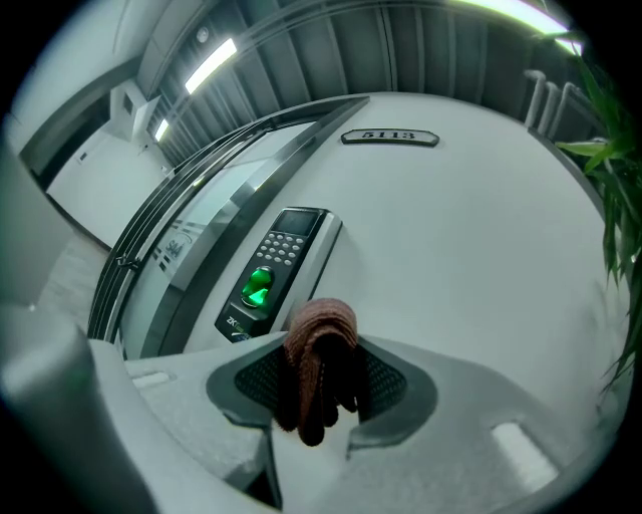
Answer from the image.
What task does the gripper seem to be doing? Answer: It seems to be bringing a piece of brown fabric to the keypad device on the wall, perhaps to wipe it.
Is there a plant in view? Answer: Yes, on the right side.
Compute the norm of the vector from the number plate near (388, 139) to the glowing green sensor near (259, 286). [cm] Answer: About 43.2 cm
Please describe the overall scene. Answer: A gripper is holding a bunched reddish-brown knitted item in front of a white wall. A keypad device with a glowing green sensor is mounted on the wall beside a glass door, with a number sign above it. Green leaves are visible on the right, and bright lights hang under a ribbed ceiling.
